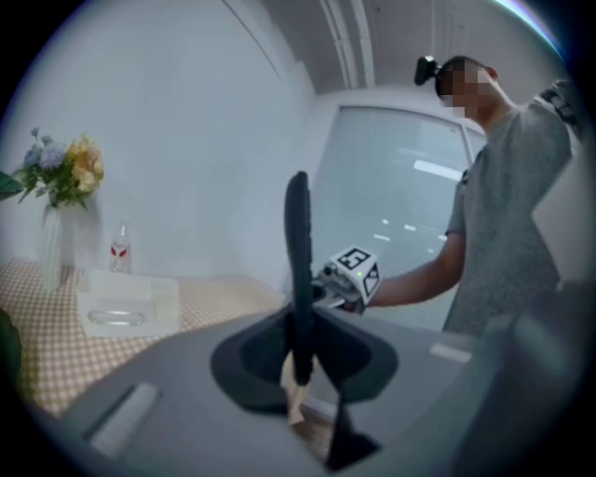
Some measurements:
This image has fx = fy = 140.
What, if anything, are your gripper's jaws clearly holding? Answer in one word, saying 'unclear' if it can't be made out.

Unclear

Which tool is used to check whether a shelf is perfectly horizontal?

A spirit level

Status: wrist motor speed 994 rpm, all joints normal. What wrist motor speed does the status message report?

994 rpm

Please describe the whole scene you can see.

A person in a grey T-shirt, with a device strapped to their head, stands on the right and reaches toward a handheld device with a black-and-white marker on it. On the left, a table with a checkered cloth holds a vase of flowers, a clear bottle and a pale, box-like container. Dark gripper parts fill the middle of the foreground, with a pale wall and a large glass panel behind.

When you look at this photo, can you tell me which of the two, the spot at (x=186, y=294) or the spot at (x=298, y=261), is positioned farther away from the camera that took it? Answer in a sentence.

Between the spot at (x=186, y=294) and the spot at (x=298, y=261), the greater distance from the camera belongs to the spot at (x=186, y=294).

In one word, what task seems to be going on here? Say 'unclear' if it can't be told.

Unclear

